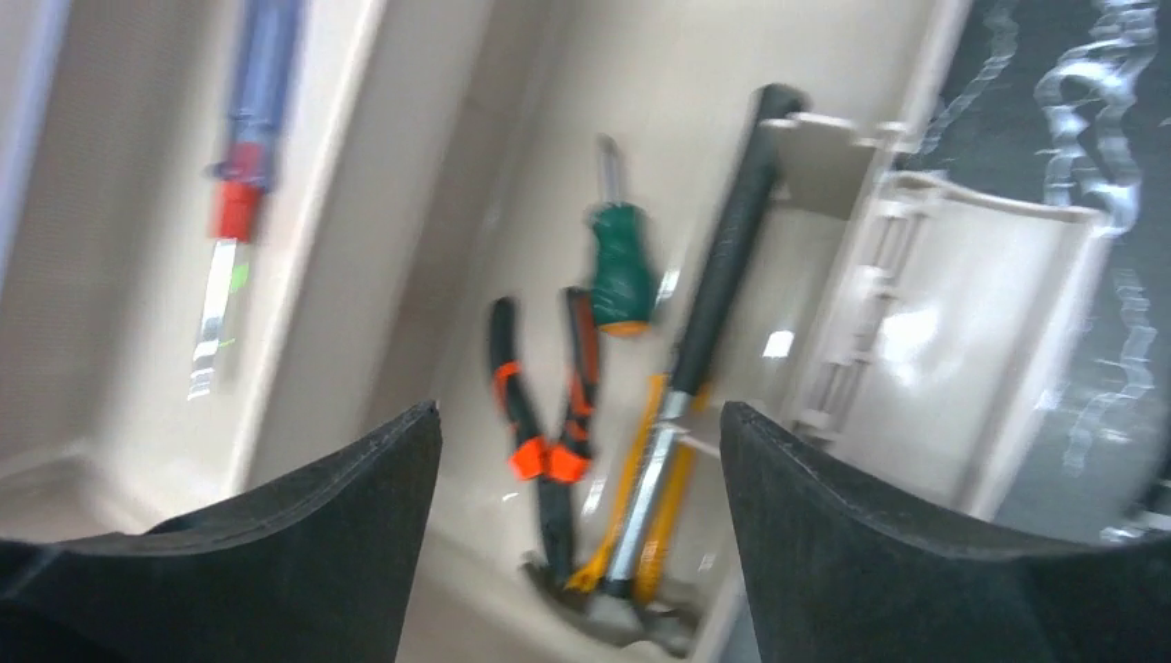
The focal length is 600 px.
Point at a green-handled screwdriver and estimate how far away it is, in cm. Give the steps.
Position in the image: (623, 289)
Opposite edges: (622, 168), (624, 335)
Size in the image = sqrt((624 - 622)^2 + (335 - 168)^2) = 167 px
Real size ≈ 8.4 cm
Distance = focal length * real size / size in the image = 600 * 8.4 / 167 = 30.2 cm
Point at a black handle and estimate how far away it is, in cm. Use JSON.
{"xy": [746, 185], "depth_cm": 26.0}
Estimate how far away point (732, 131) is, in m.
0.279
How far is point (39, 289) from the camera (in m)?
0.230
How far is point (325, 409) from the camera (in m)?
0.195
